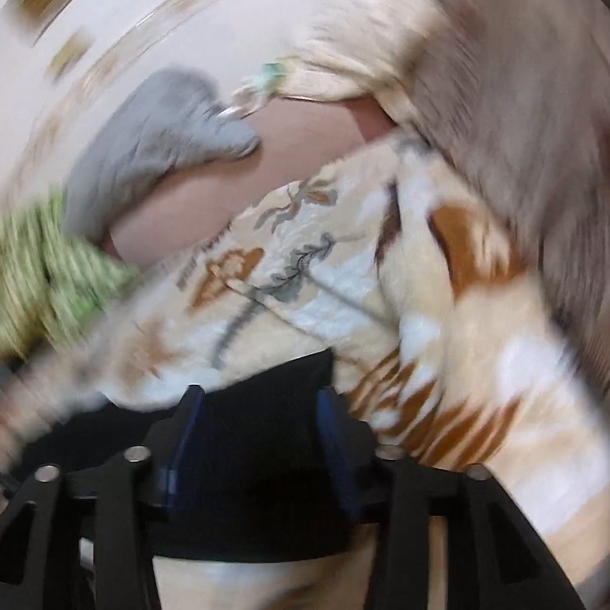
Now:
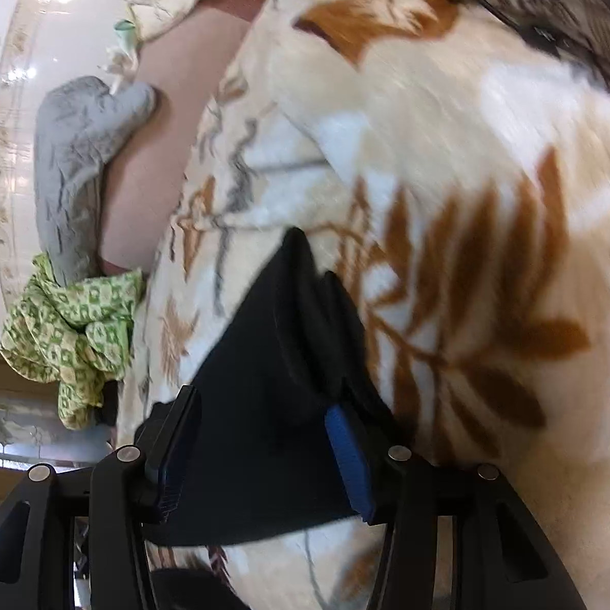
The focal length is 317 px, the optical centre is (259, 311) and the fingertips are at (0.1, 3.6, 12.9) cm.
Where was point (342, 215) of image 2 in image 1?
[371, 361]
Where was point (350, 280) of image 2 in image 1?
[356, 407]
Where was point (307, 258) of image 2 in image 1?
[329, 375]
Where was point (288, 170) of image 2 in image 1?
[342, 301]
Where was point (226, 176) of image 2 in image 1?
[278, 261]
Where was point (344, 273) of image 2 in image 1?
[354, 401]
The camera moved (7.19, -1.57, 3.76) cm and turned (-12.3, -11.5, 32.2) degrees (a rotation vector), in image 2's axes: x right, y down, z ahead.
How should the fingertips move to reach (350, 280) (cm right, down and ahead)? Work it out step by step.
Same point in image 1: (356, 407)
Lens distortion: too large to triangulate
Depth by eye: about 14.6 cm
Right of the camera = (x - centre x) * depth / focal length = (350 - 259) * 14.6 / 317 = 4.2 cm
Down from the camera = (y - centre y) * depth / focal length = (280 - 311) * 14.6 / 317 = -1.4 cm
From the fingertips = (right, down, depth) - fingertips = (4.2, -1.4, 14.6) - (0.1, 3.6, 12.9) = (4.1, -5.0, 1.7) cm
Between the fingers? no
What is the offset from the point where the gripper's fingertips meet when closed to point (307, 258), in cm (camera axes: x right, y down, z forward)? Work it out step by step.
Same point in image 1: (329, 375)
Lens distortion: small
Corrected for the turn = (329, 375) rotated by (12.3, 11.5, -32.2) degrees = (402, 243)
Parallax in x = 402 - 307 = 95 px
Pixels from centre = 402 - 259 = 143 px
Depth = (focal length * move right - pixels from centre * move ahead) / parallax = (317 * 7.19 - 143 * 3.76) / 95 = (2279.23 - 537.68) / 95 = 1741.55 / 95 = 18.3 cm
Right of the camera = (x - centre x) * depth / focal length = (307 - 259) * 18.3 / 317 = 2.8 cm
Down from the camera = (y - centre y) * depth / focal length = (258 - 311) * 18.3 / 317 = -3.1 cm
From the fingertips = (right, down, depth) - fingertips = (2.8, -3.1, 18.3) - (0.1, 3.6, 12.9) = (2.7, -6.7, 5.4) cm
Between the fingers? no
